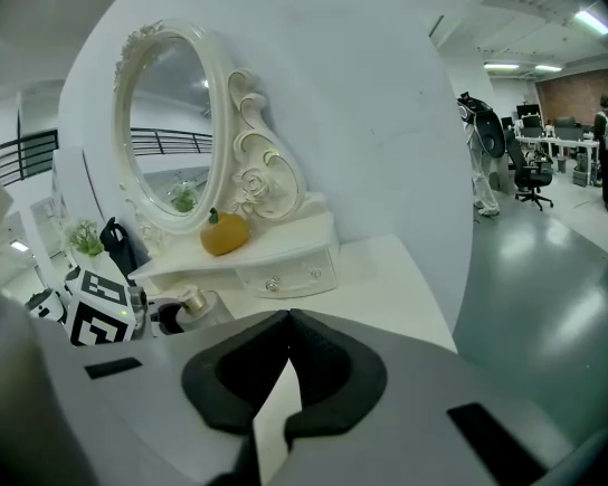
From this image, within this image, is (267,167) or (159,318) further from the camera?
(267,167)

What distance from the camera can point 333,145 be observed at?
0.292 metres

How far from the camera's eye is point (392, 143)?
0.875 feet

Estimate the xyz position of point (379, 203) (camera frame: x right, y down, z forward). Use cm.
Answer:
(15.3, -7.7, 32.2)

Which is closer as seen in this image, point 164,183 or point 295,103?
point 295,103

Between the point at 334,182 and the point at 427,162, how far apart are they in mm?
189

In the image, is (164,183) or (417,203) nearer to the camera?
(417,203)

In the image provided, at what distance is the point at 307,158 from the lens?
312 millimetres

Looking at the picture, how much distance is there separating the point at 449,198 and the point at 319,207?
274 millimetres

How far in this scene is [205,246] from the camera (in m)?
0.304

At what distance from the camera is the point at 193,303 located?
186 millimetres

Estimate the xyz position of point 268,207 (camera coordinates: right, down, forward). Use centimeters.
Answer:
(-7.3, -7.4, 33.9)

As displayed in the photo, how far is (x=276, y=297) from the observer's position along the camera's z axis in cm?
28.5

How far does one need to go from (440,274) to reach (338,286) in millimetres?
288

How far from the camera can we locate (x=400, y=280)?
0.232 m

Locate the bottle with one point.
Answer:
[190,303]

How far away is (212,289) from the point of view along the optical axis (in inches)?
15.11

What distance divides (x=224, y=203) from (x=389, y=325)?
0.381m
